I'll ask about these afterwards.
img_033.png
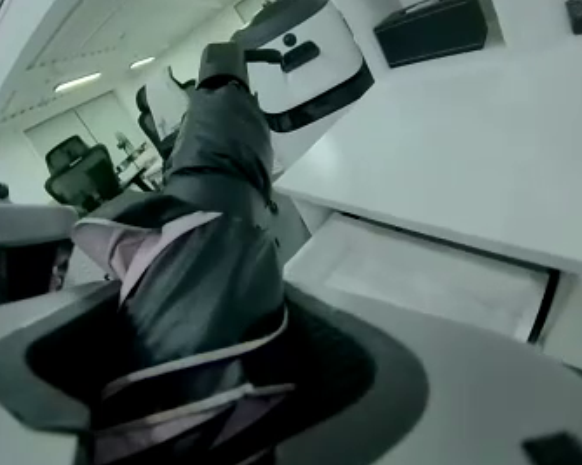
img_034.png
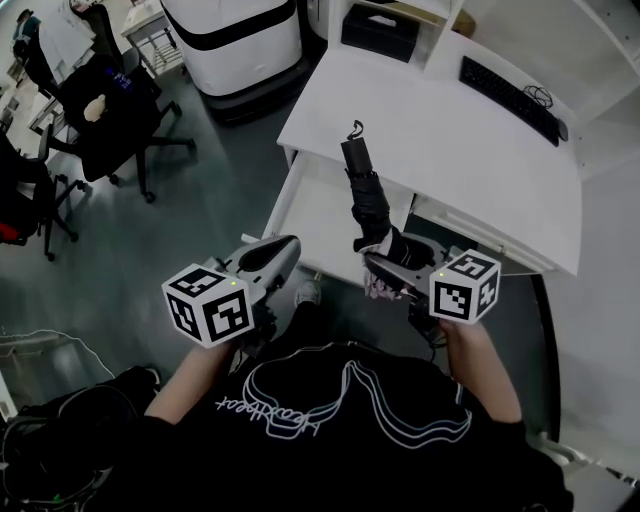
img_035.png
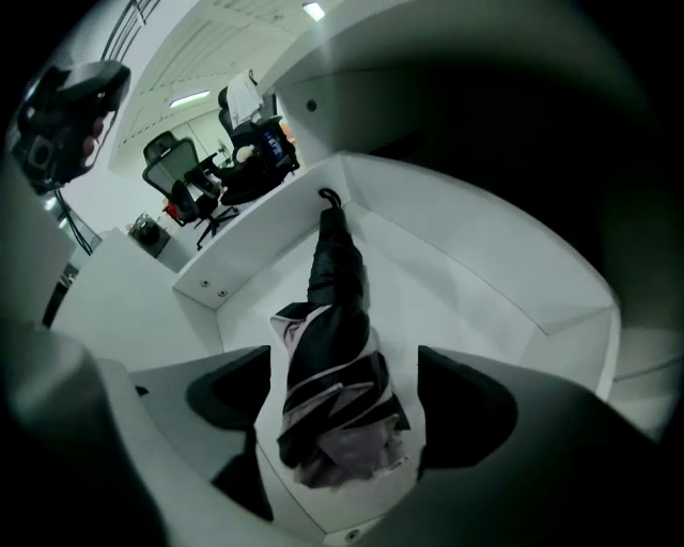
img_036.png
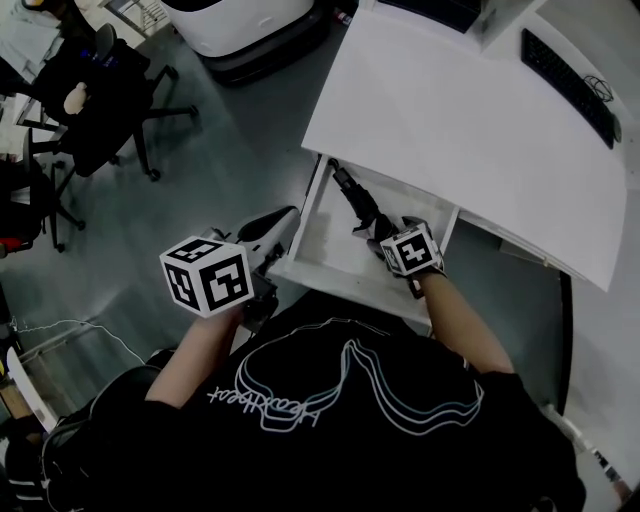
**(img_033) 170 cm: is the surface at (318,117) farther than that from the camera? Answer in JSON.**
{"estimate": false}

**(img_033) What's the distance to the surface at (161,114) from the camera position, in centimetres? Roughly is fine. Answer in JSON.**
{"estimate_cm": 131}

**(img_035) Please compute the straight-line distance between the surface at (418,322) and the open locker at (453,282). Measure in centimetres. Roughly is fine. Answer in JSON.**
{"estimate_cm": 5}

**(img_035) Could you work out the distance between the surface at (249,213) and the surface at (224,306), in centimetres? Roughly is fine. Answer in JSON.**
{"estimate_cm": 14}

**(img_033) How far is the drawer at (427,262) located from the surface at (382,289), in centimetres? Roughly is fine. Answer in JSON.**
{"estimate_cm": 7}

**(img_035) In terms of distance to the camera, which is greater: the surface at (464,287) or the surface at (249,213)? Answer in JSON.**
{"estimate": "surface at (249,213)"}

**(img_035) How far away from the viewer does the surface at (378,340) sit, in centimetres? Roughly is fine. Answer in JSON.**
{"estimate_cm": 14}

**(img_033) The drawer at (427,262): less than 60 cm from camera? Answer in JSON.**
{"estimate": true}

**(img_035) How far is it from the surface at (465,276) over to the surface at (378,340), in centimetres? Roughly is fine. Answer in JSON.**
{"estimate_cm": 11}

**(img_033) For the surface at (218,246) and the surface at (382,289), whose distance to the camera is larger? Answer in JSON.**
{"estimate": "surface at (382,289)"}

